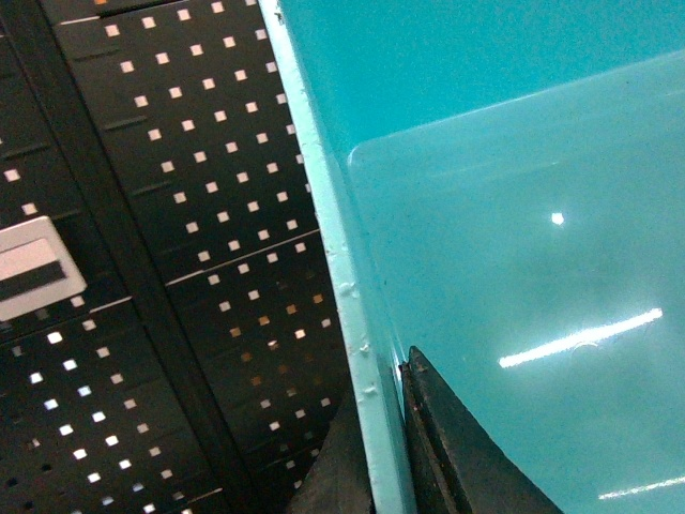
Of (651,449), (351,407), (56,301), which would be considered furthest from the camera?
(56,301)

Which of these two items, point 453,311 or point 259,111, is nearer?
point 453,311

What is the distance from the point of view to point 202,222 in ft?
1.648

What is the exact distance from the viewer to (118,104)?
0.446 m

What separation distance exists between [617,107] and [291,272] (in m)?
0.428

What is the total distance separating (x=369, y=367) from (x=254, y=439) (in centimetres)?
59.5

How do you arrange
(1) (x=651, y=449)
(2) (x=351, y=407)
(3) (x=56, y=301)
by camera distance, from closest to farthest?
(2) (x=351, y=407), (1) (x=651, y=449), (3) (x=56, y=301)

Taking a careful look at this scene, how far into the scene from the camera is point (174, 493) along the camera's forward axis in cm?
57.8

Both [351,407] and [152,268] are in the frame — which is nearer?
[351,407]

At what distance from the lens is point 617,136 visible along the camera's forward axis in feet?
0.590

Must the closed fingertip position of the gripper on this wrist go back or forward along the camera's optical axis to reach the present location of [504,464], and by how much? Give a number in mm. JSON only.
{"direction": "back", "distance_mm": 32}

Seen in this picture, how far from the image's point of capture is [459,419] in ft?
0.251

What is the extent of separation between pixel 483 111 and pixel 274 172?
1.157 feet

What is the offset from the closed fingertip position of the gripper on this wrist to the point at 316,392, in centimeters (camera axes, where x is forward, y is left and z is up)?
(51.5, 6.0, -15.5)

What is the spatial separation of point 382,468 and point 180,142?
48.0 cm

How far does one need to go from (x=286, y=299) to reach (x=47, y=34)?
0.366 meters

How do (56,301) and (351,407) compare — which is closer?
(351,407)

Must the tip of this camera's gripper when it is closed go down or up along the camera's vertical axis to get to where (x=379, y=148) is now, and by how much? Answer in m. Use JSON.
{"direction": "up", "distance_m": 0.073}

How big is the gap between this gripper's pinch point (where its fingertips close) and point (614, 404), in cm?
11.1

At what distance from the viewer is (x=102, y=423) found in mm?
526

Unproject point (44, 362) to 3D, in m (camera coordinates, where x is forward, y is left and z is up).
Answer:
(0.483, 0.345, -0.107)

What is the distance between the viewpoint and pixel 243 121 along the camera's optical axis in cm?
48.4

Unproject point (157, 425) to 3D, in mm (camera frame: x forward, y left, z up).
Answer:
(553, 249, -203)

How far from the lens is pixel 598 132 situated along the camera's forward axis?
181 mm

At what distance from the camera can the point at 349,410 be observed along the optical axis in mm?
75

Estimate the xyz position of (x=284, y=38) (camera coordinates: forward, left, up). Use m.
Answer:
(0.078, 0.012, 0.041)

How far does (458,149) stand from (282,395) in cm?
49.4
